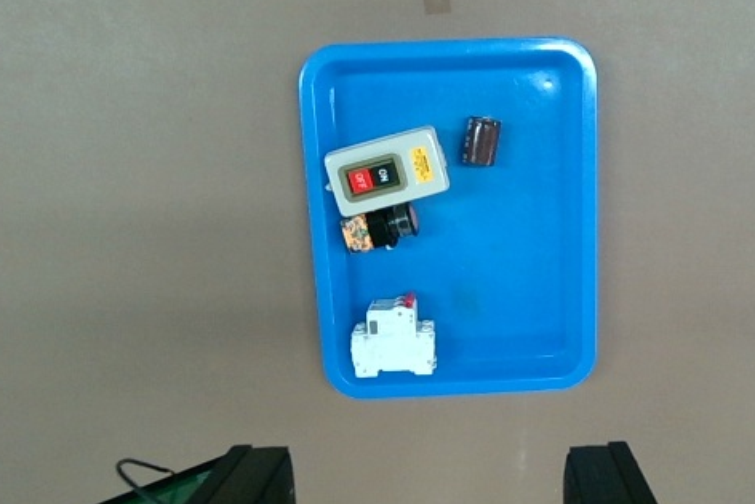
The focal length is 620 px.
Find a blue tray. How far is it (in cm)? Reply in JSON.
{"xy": [498, 264], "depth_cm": 61.3}
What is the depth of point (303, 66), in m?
0.567
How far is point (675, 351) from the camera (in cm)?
63.9
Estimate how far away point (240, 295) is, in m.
0.613
